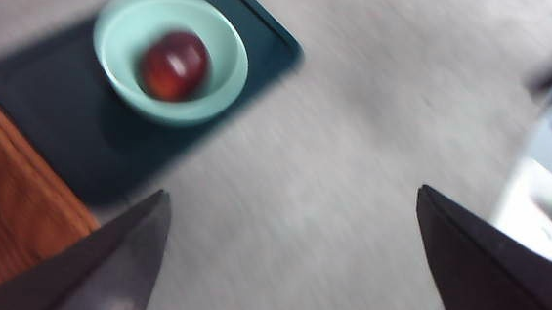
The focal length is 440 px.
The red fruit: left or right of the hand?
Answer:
Left.
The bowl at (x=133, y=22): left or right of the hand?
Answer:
Left.
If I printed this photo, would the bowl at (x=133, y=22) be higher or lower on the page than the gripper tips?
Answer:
Higher.
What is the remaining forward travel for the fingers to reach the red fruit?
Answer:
~25.3 centimeters.
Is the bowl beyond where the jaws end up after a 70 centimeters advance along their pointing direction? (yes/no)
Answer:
No.
